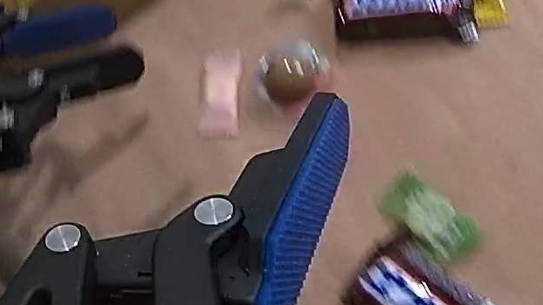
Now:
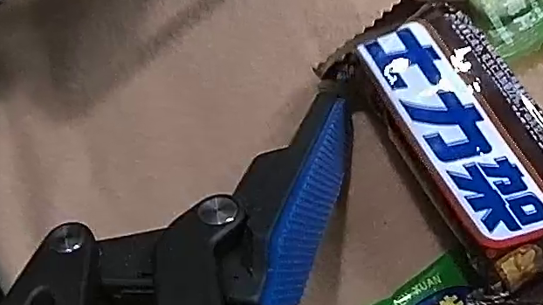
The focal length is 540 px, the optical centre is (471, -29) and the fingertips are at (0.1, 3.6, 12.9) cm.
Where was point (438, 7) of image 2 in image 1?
[395, 241]
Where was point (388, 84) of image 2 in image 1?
[380, 294]
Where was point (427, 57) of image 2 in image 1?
[396, 274]
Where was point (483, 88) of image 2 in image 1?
[434, 283]
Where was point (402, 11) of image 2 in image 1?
[376, 250]
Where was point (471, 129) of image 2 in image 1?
out of view
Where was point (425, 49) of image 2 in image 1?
[393, 270]
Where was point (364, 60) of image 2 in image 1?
[363, 285]
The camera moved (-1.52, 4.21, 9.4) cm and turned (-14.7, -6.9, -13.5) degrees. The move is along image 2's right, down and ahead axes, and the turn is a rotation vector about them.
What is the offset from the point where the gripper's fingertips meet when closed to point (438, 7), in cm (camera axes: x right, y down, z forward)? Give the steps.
Match in image 1: (395, 241)
Lens distortion: too large to triangulate
Depth by eye ≈ 12.9 cm
Right of the camera = (x - centre x) · depth / focal length = (438 - 471) · 12.9 / 540 = -0.8 cm
Down from the camera = (y - centre y) · depth / focal length = (7 - (-29)) · 12.9 / 540 = 0.9 cm
Offset = (right, down, depth) - fingertips = (-0.8, 0.9, 12.9) - (0.1, 3.6, 12.9) = (-0.9, -2.7, 0.0) cm
Would closing now pinch that exact spot? no
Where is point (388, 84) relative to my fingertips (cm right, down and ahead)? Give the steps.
Match in image 1: (380, 294)
Lens distortion: too large to triangulate
Depth by eye ≈ 11.0 cm
Right of the camera = (x - centre x) · depth / focal length = (388 - 471) · 11.0 / 540 = -1.7 cm
Down from the camera = (y - centre y) · depth / focal length = (84 - (-29)) · 11.0 / 540 = 2.3 cm
Offset = (right, down, depth) - fingertips = (-1.7, 2.3, 11.0) - (0.1, 3.6, 12.9) = (-1.8, -1.3, -1.9) cm
Would closing now pinch that exact spot? maybe
